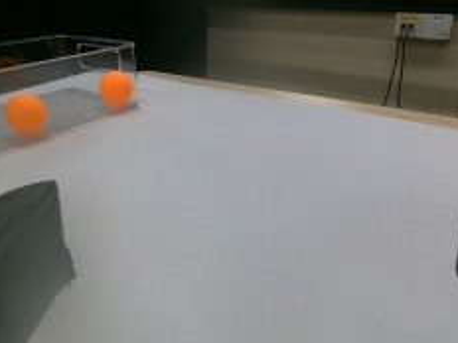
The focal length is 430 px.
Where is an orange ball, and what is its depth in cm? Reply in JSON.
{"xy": [28, 113], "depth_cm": 40.8}
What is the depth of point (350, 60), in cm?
160.2
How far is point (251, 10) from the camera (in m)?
1.78
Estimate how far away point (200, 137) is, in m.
0.43
